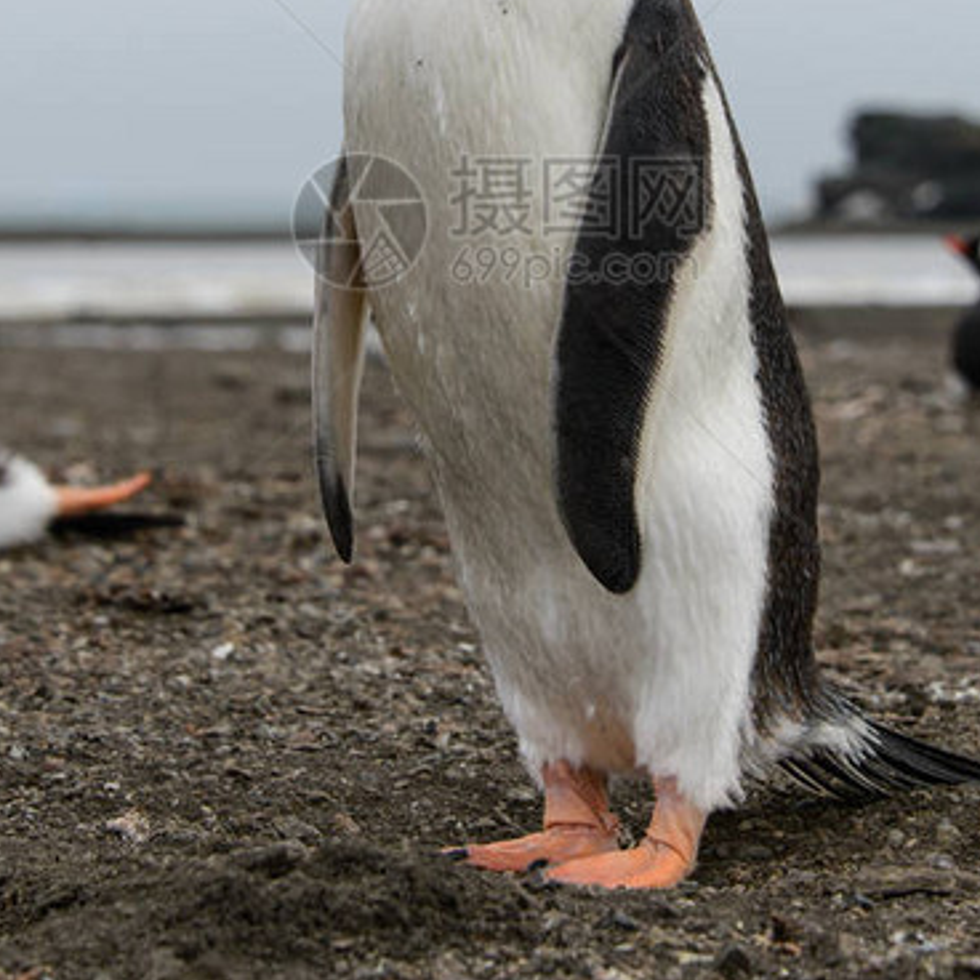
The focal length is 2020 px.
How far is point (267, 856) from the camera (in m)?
2.97
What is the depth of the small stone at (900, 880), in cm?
317.2
